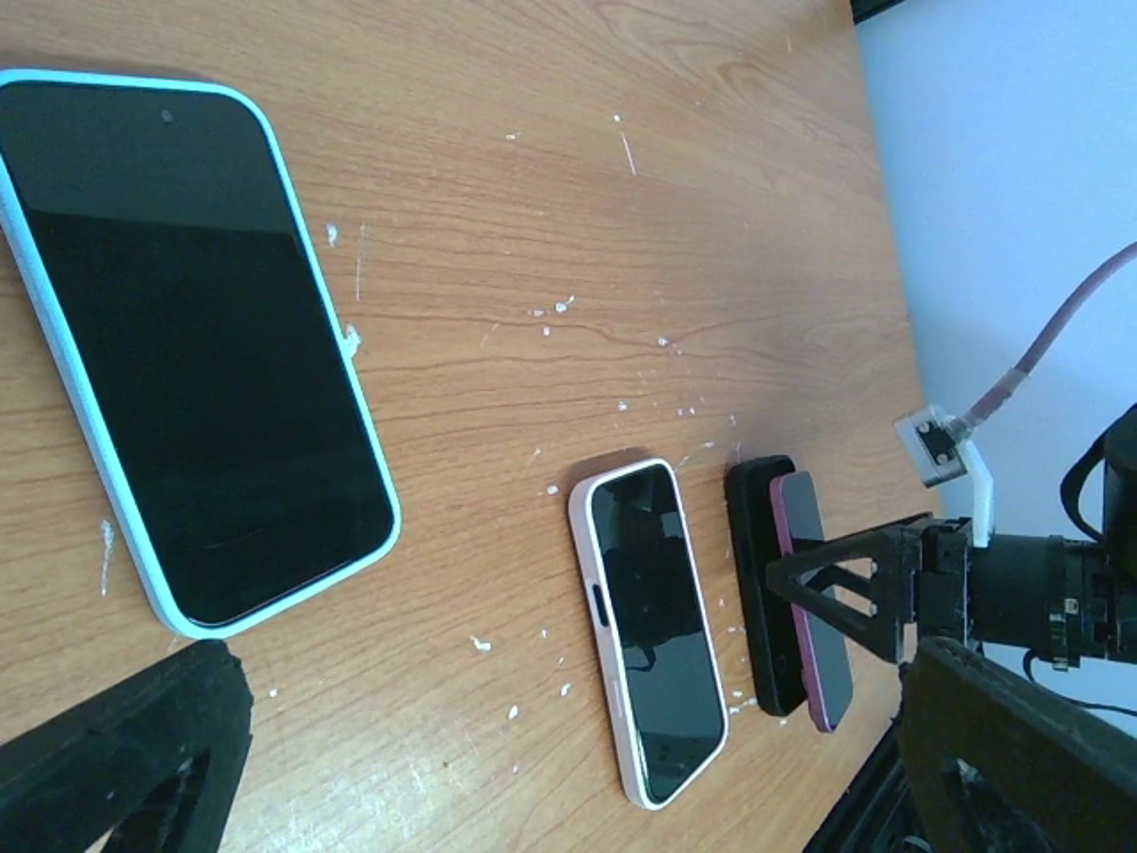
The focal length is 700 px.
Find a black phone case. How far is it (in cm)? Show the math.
Pixel: (771, 635)
Edges: (759, 458), (771, 714)
Apparent span = sqrt((771 - 759)^2 + (714 - 458)^2) = 256 px
Physical span ≈ 14.9 cm
Depth = focal length * physical span / apparent span = 700 * 14.9 / 256 = 40.7 cm
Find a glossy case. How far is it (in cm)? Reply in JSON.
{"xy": [61, 345], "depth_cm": 16.6}
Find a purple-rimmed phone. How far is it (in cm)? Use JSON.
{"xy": [826, 674], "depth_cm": 41.2}
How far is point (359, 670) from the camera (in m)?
0.23
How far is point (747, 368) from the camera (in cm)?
45.2
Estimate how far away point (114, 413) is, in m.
0.17
